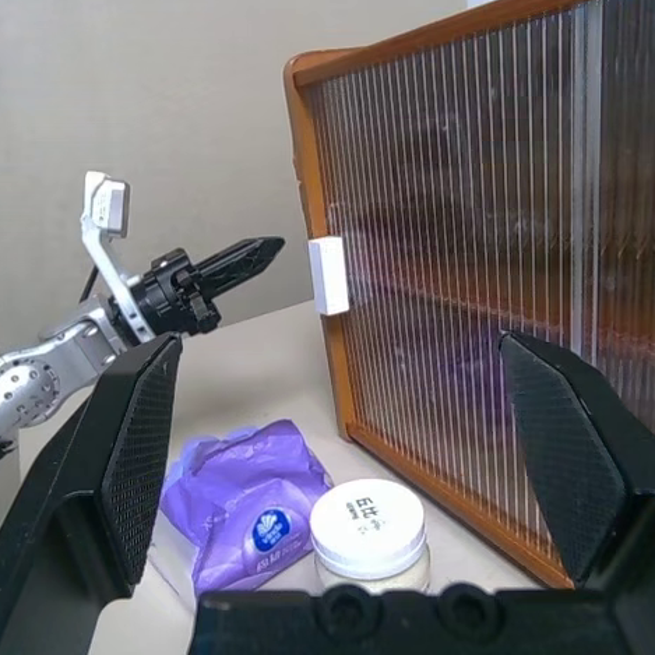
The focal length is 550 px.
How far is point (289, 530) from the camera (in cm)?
31.4
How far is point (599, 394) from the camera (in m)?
0.082
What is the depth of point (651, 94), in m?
0.180
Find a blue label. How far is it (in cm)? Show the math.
Pixel: (273, 525)
Endpoints: (254, 544), (284, 514)
Span in the image = sqrt((284 - 254)^2 + (544 - 514)^2) = 42 px
Actual span ≈ 2.3 cm
Distance = focal length * actual span / span in the image = 550 * 2.3 / 42 = 30.1 cm
